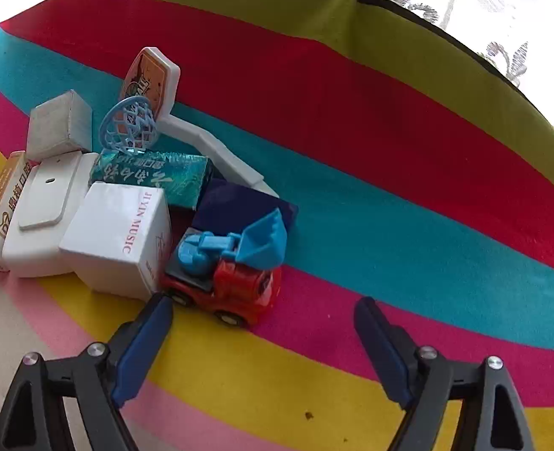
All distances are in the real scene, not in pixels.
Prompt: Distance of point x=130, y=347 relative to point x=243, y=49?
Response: 15.7 centimetres

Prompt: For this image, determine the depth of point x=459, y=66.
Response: 10.7 centimetres

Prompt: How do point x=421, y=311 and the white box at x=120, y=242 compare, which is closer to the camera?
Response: The white box at x=120, y=242

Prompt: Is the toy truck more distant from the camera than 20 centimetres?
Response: No

